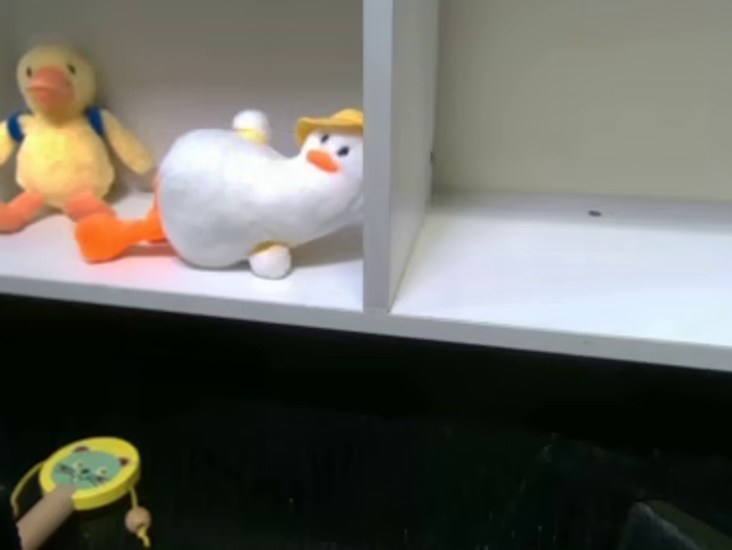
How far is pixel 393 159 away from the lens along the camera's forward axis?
30.4cm

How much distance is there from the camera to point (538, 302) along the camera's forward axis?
1.086 feet

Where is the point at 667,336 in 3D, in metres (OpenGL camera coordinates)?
(0.136, -0.028, -0.302)

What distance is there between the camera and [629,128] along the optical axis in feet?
1.503

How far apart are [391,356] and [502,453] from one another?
0.110 m

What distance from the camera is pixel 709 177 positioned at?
0.463 metres

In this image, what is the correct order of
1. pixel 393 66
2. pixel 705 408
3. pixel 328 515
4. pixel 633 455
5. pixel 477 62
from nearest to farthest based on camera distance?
pixel 393 66 → pixel 328 515 → pixel 633 455 → pixel 705 408 → pixel 477 62

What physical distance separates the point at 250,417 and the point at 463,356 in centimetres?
14.9

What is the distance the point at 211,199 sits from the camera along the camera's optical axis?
34.0 cm

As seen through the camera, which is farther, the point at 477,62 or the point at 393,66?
the point at 477,62

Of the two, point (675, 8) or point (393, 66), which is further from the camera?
point (675, 8)

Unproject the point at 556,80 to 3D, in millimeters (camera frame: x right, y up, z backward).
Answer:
(128, 131, -452)

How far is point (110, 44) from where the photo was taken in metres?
0.466

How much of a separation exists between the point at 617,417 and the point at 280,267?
21.6cm

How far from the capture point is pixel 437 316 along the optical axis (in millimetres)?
317

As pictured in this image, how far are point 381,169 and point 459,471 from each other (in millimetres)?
166

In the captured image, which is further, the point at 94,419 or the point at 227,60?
the point at 227,60

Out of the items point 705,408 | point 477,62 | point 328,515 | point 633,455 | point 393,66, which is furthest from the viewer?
point 477,62

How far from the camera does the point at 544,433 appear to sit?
1.229 ft

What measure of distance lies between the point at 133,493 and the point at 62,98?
26.6 cm

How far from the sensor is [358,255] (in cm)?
37.9

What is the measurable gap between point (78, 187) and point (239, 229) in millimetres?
162

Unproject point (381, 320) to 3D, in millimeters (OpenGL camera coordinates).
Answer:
(7, -23, -323)
